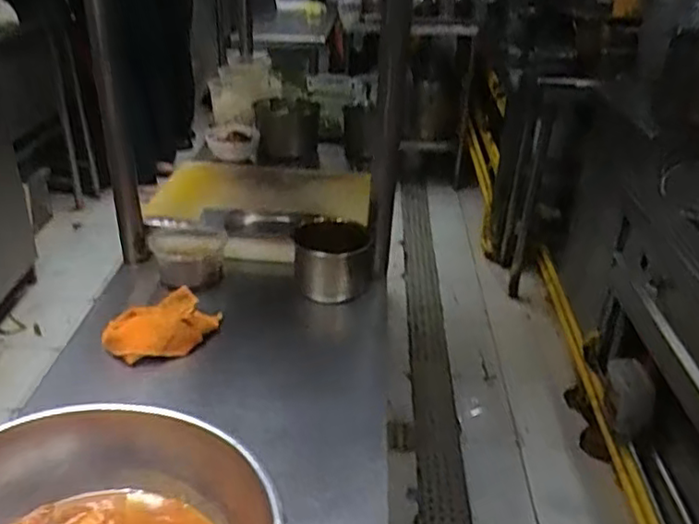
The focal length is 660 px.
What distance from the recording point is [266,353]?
0.907 m

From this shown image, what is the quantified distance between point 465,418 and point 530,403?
8.50 inches

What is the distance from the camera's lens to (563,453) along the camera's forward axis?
1.908 metres

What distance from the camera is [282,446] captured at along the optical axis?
713 millimetres

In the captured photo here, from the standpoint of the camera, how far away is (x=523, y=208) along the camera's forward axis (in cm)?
270.6

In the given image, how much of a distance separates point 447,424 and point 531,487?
12.26 inches

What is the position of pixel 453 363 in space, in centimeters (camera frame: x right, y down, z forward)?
(35.3, 34.2, 224.8)

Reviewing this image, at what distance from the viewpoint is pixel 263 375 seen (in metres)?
0.856

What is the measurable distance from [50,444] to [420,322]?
1.901 m

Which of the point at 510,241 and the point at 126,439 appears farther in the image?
the point at 510,241

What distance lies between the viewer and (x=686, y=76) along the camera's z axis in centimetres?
182.4

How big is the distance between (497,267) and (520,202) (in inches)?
11.27

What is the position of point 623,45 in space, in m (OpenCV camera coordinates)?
(0.885, -0.699, 2.153)

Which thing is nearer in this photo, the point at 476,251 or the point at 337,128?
the point at 337,128

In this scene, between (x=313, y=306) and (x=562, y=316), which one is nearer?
(x=313, y=306)

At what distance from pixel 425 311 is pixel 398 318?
151 mm

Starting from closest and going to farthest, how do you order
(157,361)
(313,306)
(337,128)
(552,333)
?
(157,361) → (313,306) → (337,128) → (552,333)

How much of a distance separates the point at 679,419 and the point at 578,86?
1.148 m

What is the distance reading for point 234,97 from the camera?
5.701ft

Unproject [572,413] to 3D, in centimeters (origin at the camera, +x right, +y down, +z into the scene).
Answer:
(68.1, 46.5, 203.8)

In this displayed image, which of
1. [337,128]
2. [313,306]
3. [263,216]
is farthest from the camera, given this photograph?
[337,128]

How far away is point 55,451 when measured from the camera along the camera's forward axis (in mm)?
587

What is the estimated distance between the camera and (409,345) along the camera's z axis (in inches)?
89.29
